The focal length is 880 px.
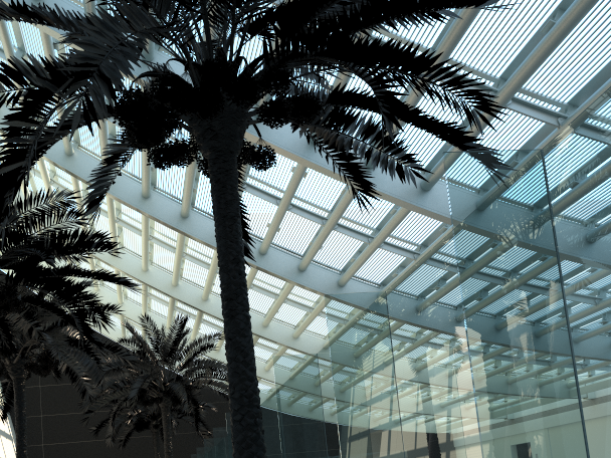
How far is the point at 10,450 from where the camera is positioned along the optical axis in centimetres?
3205

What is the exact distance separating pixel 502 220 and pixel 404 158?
5.31 m

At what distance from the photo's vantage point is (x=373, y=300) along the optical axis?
7.03m

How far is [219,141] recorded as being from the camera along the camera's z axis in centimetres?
771

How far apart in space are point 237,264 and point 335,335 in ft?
3.75

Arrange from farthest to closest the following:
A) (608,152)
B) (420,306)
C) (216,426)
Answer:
(216,426) → (420,306) → (608,152)

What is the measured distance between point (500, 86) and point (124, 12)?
20.6 ft

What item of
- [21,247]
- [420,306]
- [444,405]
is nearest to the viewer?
[444,405]

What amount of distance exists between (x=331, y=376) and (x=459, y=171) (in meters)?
5.13

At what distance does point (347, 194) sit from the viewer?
50.3 ft

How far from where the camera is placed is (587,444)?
3.98m

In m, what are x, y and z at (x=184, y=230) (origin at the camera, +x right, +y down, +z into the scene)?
(-2.69, 0.05, 19.60)

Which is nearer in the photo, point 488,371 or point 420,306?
point 488,371

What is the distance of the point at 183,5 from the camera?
24.4 feet

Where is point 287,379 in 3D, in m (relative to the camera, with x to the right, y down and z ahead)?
(-0.19, 1.66, 9.57)

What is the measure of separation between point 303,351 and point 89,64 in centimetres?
2003

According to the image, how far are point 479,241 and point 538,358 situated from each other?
2.01ft

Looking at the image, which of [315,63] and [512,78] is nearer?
[315,63]

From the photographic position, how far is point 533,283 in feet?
13.7

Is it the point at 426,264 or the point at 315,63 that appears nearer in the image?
the point at 426,264

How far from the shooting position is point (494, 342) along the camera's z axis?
406 centimetres

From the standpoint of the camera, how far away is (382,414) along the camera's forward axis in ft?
22.1

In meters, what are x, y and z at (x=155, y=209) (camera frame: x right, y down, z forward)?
(-3.34, -0.41, 19.64)
